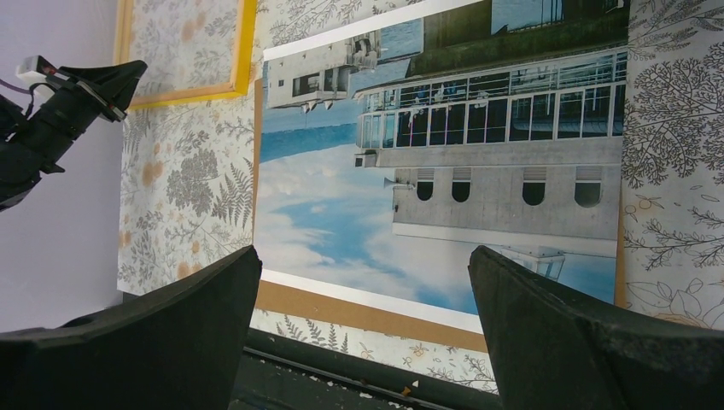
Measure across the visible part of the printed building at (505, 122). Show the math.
Physical size ≈ 22.9 cm
Endpoints: (361, 114), (623, 129)
Apparent size = √((623 - 361)² + (129 - 114)²) = 262 px
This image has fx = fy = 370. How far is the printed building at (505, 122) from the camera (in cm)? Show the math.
Depth = focal length × physical size / apparent size = 370 × 22.9 / 262 = 32.3 cm
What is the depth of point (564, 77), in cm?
27.7
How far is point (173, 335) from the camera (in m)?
0.084
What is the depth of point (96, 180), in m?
0.753
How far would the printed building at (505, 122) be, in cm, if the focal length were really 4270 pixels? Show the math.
Depth = focal length × physical size / apparent size = 4270 × 22.9 / 262 = 373.2 cm
